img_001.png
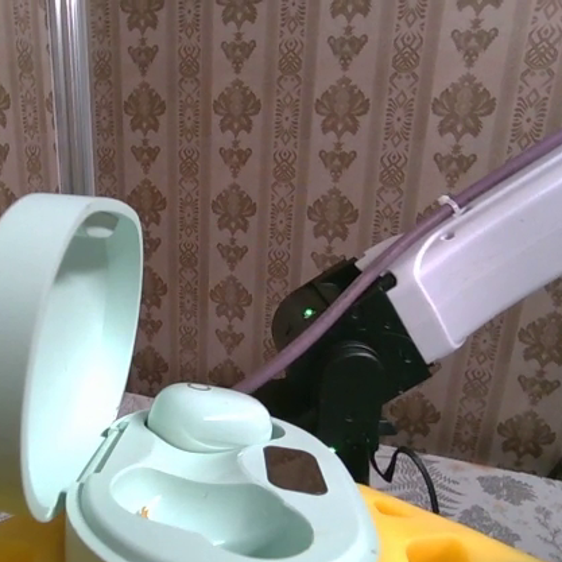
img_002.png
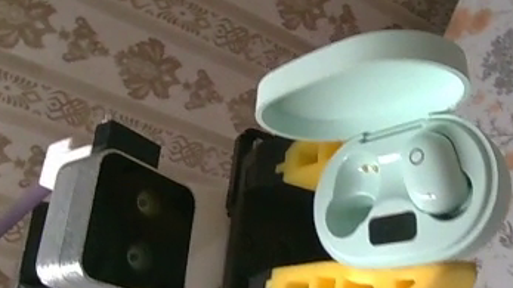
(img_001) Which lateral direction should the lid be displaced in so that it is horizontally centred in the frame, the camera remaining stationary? Right
